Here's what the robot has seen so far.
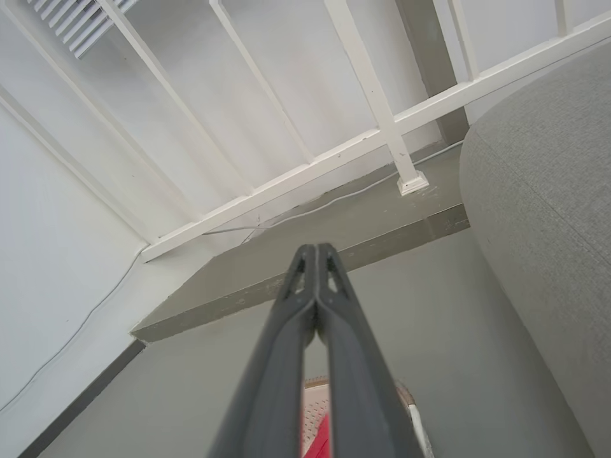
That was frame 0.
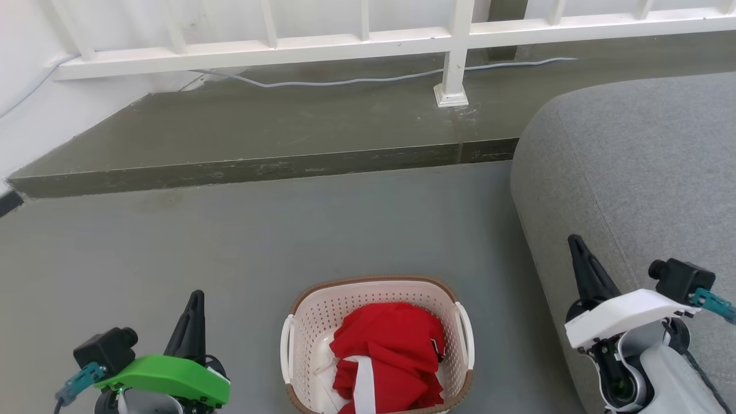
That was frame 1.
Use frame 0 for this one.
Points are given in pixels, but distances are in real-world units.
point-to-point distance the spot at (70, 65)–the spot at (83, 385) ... 0.97m
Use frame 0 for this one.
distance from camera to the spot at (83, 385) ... 1.00m
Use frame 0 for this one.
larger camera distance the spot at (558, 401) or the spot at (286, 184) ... the spot at (286, 184)
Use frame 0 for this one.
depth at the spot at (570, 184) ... 0.26m
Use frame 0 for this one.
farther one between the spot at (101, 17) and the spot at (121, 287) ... the spot at (121, 287)
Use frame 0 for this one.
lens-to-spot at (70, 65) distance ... 0.75m
